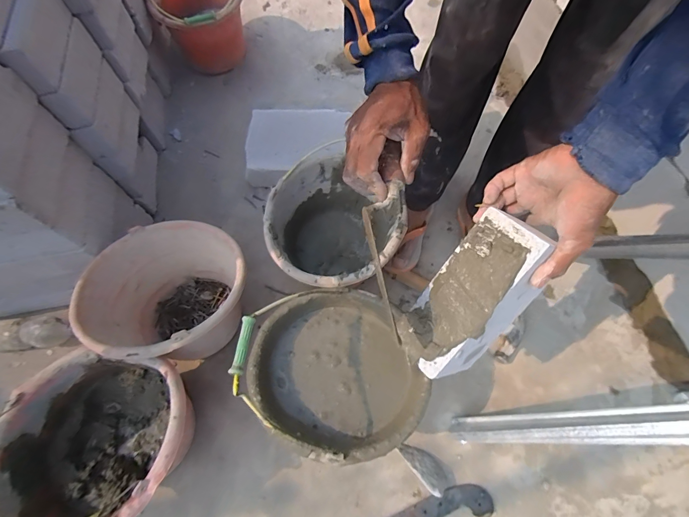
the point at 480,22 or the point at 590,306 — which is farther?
the point at 590,306

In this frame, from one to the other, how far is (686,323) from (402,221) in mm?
640

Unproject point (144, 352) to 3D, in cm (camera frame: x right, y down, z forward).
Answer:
(-31.6, 14.8, 54.7)

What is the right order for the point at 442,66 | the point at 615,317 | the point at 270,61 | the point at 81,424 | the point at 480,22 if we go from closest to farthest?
the point at 480,22 < the point at 442,66 < the point at 81,424 < the point at 615,317 < the point at 270,61

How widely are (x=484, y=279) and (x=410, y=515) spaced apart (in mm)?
532

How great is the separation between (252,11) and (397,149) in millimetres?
1225

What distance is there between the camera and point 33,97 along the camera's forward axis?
0.548 meters

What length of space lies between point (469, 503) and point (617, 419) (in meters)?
0.326

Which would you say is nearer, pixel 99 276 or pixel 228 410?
pixel 99 276

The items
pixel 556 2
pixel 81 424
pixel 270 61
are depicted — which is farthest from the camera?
pixel 270 61

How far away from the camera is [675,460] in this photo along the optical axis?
2.218ft

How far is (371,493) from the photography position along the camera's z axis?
0.661 meters

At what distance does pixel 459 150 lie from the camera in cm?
70.0

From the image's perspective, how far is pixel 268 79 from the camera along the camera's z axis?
3.679 ft

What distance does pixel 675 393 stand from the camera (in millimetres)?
725

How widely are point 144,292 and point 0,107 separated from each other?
39.2 centimetres

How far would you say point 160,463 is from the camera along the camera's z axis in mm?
512

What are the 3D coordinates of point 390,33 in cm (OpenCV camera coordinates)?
(4.8, -23.5, 36.2)

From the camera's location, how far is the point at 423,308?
41.4cm

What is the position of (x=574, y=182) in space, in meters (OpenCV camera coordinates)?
(0.208, -0.068, 0.313)

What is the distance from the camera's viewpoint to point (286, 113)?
958 millimetres

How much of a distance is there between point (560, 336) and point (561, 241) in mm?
538

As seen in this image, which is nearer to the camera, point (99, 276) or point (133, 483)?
point (133, 483)
